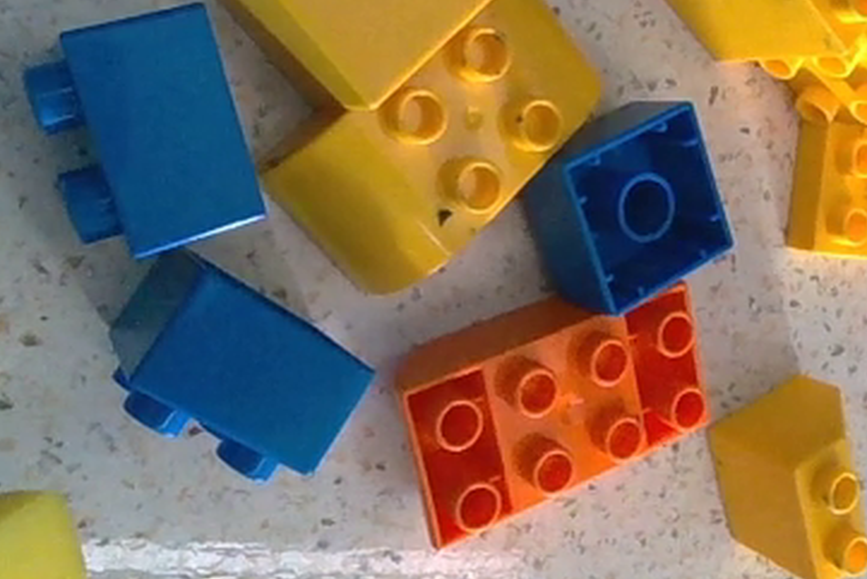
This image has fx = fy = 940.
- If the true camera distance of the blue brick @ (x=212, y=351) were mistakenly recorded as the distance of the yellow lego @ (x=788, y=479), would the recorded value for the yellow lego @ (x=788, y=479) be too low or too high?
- too low
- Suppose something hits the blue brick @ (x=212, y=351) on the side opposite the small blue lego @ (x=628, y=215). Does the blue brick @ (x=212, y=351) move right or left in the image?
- right
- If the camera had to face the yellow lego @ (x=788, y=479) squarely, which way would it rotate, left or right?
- right
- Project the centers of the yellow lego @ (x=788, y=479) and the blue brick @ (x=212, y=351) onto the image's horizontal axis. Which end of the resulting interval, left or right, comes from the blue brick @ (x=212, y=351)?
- left
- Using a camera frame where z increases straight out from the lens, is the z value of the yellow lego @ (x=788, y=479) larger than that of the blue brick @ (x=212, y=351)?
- yes
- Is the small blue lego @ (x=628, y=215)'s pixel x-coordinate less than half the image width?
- no
